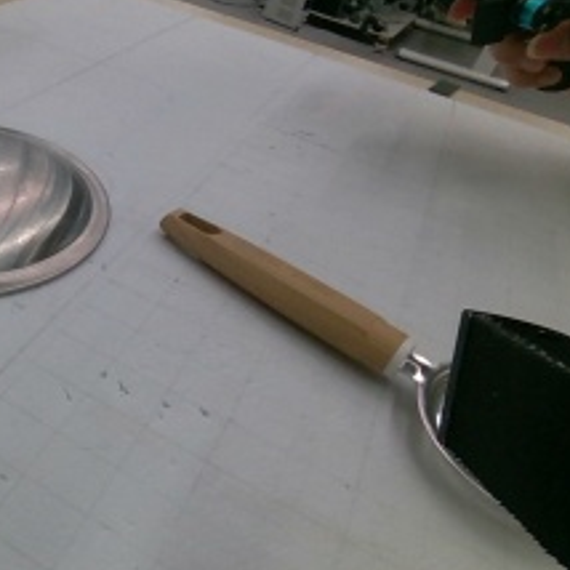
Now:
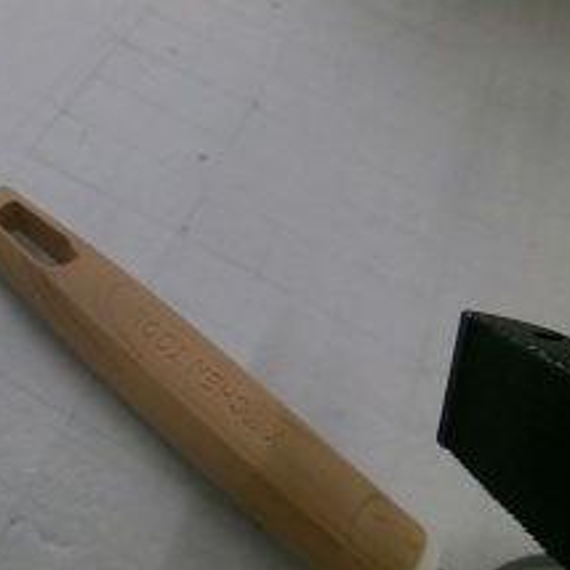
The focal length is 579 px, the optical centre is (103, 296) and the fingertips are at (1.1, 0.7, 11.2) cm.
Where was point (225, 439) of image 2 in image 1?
[302, 292]
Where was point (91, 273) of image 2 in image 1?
[231, 237]
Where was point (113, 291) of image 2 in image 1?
[242, 244]
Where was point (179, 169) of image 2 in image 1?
[260, 217]
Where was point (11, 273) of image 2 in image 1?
[189, 240]
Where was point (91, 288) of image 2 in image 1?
[232, 242]
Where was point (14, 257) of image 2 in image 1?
[191, 232]
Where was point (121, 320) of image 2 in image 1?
[249, 253]
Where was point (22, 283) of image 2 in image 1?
[196, 244]
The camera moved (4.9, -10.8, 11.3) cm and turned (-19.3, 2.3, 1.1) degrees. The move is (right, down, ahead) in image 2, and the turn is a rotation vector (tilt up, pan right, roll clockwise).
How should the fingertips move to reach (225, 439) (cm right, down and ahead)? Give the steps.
Match in image 1: (302, 292)
Lens distortion: small
Corrected for the turn = (302, 292) rotated by (19.3, -2.3, -1.1) degrees = (286, 86)
Parallax in y = 86 - 439 = -353 px
Pixels from centre = 86 - 296 = -210 px
Depth = (focal length * move down - pixels from centre * move ahead) / parallax = (579 * (-10.8) - (-210) * 11.3) / (-353) = (-6253.2 - (-2373)) / (-353) = -3880.2 / (-353) = 11.0 cm
Right of the camera = (x - centre x) * depth / focal length = (225 - 103) * 11.0 / 579 = 2.3 cm
Down from the camera = (y - centre y) * depth / focal length = (439 - 296) * 11.0 / 579 = 2.7 cm
Offset = (right, down, depth) - fingertips = (2.3, 2.7, 11.0) - (1.1, 0.7, 11.2) = (1.2, 2.0, -0.2) cm
Between the fingers? no
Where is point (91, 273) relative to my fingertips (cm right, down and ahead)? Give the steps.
Match in image 1: (231, 237)
Lens distortion: small
Corrected for the turn = (231, 237) rotated by (19.3, -2.3, -1.1) degrees = (215, 23)
Parallax in y = 23 - 273 = -250 px
Pixels from centre = 23 - 296 = -273 px
Depth = (focal length * move down - pixels from centre * move ahead) / parallax = (579 * (-10.8) - (-273) * 11.3) / (-250) = (-6253.2 - (-3084.9)) / (-250) = -3168.3 / (-250) = 12.7 cm
Right of the camera = (x - centre x) * depth / focal length = (91 - 103) * 12.7 / 579 = -0.3 cm
Down from the camera = (y - centre y) * depth / focal length = (273 - 296) * 12.7 / 579 = -0.5 cm
Offset = (right, down, depth) - fingertips = (-0.3, -0.5, 12.7) - (1.1, 0.7, 11.2) = (-1.4, -1.2, 1.5) cm
Between the fingers? no
